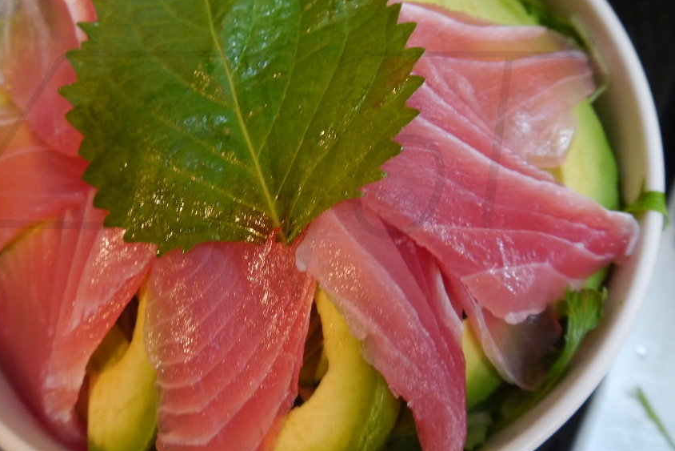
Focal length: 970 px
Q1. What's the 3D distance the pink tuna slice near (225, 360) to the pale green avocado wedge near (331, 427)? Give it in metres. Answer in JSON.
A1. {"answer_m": 0.029}

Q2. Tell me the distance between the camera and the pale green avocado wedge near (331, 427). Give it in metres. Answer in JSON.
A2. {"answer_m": 0.219}

